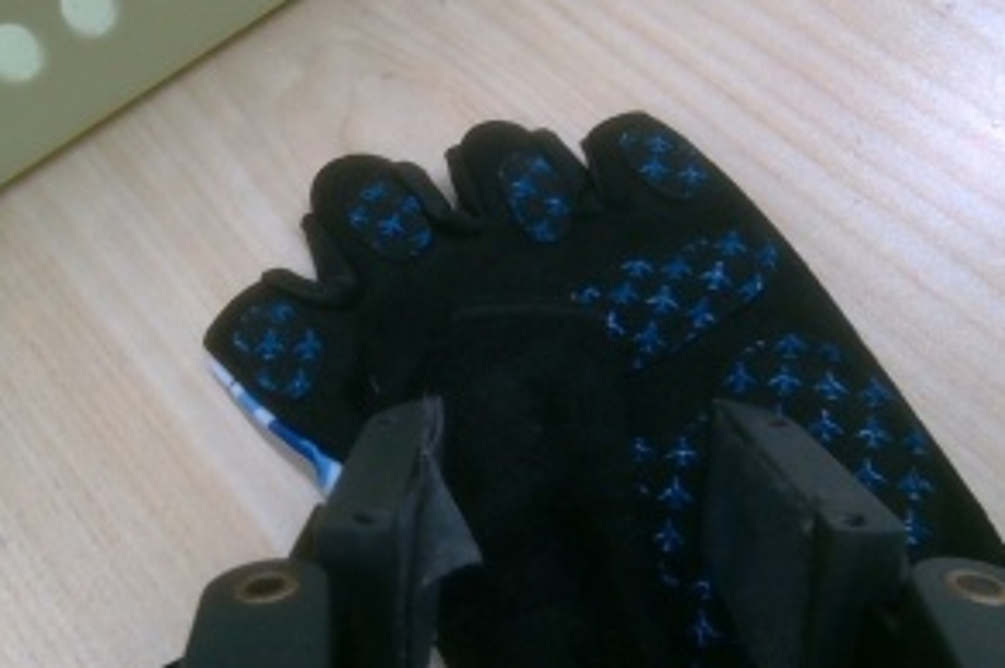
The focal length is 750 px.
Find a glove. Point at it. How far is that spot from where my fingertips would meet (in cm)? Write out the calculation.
Where the fingertips would meet: pixel (563, 453), depth ≈ 11.2 cm
Glove: pixel (583, 301), depth ≈ 10.0 cm
Ahead = object depth - fingertip depth = 10.0 - 11.2 = -1.2 cm
Right of the fingertips ≈ 0.2 cm
Down from the fingertips ≈ -2.1 cm
Straight-line distance = √(ahead² + right² + down²) = √((-1.2)² + 0.2² + (-2.1)²) = 2.4 cm
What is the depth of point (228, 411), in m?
0.124
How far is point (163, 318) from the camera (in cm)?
13.1
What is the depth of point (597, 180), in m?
0.120
